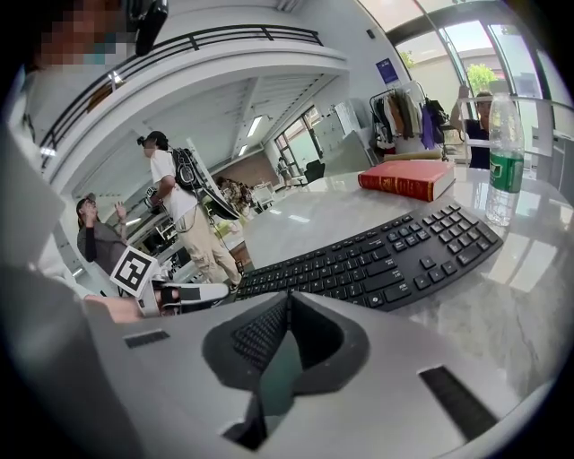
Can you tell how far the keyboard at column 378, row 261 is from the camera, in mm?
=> 161mm, roughly.
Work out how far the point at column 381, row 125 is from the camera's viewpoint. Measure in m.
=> Roughly 1.840m from the viewpoint.
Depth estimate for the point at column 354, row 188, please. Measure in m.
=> 0.487m, roughly.
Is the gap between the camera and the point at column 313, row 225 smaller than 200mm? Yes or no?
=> no
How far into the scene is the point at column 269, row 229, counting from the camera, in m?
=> Roughly 0.523m from the viewpoint.
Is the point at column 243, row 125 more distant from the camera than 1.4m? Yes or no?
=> yes
